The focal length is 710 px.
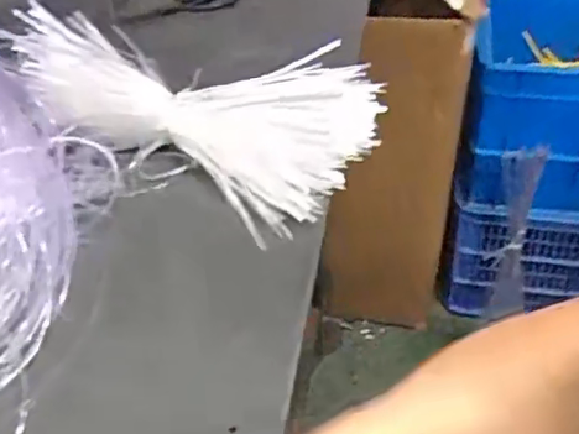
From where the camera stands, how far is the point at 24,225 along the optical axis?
0.640 meters

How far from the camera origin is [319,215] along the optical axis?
691 mm

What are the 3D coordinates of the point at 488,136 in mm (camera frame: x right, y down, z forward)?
(353, -144, 1284)

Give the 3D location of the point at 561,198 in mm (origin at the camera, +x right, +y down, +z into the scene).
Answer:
(497, -34, 1332)

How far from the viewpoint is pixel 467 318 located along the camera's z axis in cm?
161.2

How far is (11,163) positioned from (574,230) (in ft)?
3.604

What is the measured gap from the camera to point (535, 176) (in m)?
1.282

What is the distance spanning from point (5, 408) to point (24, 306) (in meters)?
0.093

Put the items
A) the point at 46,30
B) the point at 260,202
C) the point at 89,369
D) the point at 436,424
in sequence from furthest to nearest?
the point at 46,30 → the point at 260,202 → the point at 89,369 → the point at 436,424

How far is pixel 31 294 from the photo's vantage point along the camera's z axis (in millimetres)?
616

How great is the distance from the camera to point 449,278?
1572 millimetres

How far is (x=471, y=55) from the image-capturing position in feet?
4.031

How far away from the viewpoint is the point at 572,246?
56.40 inches

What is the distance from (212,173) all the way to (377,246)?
78.5 cm

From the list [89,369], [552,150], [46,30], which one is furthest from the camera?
[552,150]

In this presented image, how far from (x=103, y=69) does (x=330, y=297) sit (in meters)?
0.864

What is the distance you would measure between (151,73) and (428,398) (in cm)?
57.8

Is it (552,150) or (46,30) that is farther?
(552,150)

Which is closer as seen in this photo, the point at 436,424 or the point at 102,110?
the point at 436,424

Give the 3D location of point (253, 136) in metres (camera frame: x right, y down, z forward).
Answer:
(-0.037, -0.082, 0.719)

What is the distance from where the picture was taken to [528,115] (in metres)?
1.253

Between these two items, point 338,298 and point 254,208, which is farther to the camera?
point 338,298

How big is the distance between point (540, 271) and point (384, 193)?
37.2cm
